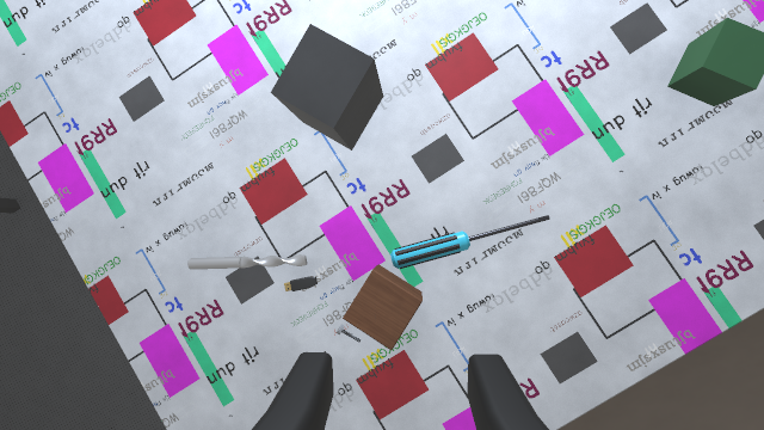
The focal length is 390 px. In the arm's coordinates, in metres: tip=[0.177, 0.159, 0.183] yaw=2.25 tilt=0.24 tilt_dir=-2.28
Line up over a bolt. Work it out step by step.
Bolt: pixel (342, 330)
Spot straight below the gripper: (411, 273)
Offset right in the image ≈ -0.066 m
Offset up in the image ≈ -0.052 m
Image right, in the arm's axes = (cos(yaw), sin(yaw)) = (cos(2.25), sin(2.25)) = (-0.628, 0.778)
Image up, in the arm's axes = (-sin(yaw), cos(yaw)) = (-0.778, -0.628)
Move = offset right × image right + offset up × image up = -0.066 × (-0.628, 0.778) + (-0.052) × (-0.778, -0.628) = (0.082, -0.019) m
Target = tip + move = (0.177, 0.159) + (0.082, -0.019) = (0.259, 0.140) m
Distance to move = √(0.082² + (-0.019)²) = 0.084 m
Lined up to begin with (within 0.02 m)? 0.084 ≥ 0.02, so no
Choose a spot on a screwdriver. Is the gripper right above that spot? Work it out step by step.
Screwdriver: pixel (445, 245)
Spot straight below the gripper: (411, 273)
Offset right in the image ≈ 0.031 m
Offset up in the image ≈ 0.028 m
Image right, in the arm's axes = (cos(yaw), sin(yaw)) = (cos(2.25), sin(2.25)) = (-0.628, 0.778)
Image up, in the arm's axes = (-sin(yaw), cos(yaw)) = (-0.778, -0.628)
Move = offset right × image right + offset up × image up = 0.031 × (-0.628, 0.778) + 0.028 × (-0.778, -0.628) = (-0.041, 0.007) m
Target = tip + move = (0.177, 0.159) + (-0.041, 0.007) = (0.136, 0.166) m
Distance to move = √((-0.041)² + 0.007²) = 0.042 m
Lined up (within 0.02 m)? 0.042 ≥ 0.02, so no
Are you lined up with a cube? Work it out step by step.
Cube: pixel (721, 63)
Spot straight below the gripper: (411, 273)
Offset right in the image ≈ 0.248 m
Offset up in the image ≈ 0.171 m
Image right, in the arm's axes = (cos(yaw), sin(yaw)) = (cos(2.25), sin(2.25)) = (-0.628, 0.778)
Image up, in the arm's axes = (-sin(yaw), cos(yaw)) = (-0.778, -0.628)
Move = offset right × image right + offset up × image up = 0.248 × (-0.628, 0.778) + 0.171 × (-0.778, -0.628) = (-0.289, 0.086) m
Target = tip + move = (0.177, 0.159) + (-0.289, 0.086) = (-0.112, 0.245) m
Distance to move = √((-0.289)² + 0.086²) = 0.302 m
Lined up (within 0.02 m)? 0.302 ≥ 0.02, so no
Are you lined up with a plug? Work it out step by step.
Plug: pixel (301, 283)
Spot straight below the gripper: (411, 273)
Offset right in the image ≈ -0.105 m
Offset up in the image ≈ -0.009 m
Image right, in the arm's axes = (cos(yaw), sin(yaw)) = (cos(2.25), sin(2.25)) = (-0.628, 0.778)
Image up, in the arm's axes = (-sin(yaw), cos(yaw)) = (-0.778, -0.628)
Move = offset right × image right + offset up × image up = -0.105 × (-0.628, 0.778) + (-0.009) × (-0.778, -0.628) = (0.073, -0.076) m
Target = tip + move = (0.177, 0.159) + (0.073, -0.076) = (0.250, 0.083) m
Distance to move = √(0.073² + (-0.076)²) = 0.105 m
Lined up (within 0.02 m)? 0.105 ≥ 0.02, so no
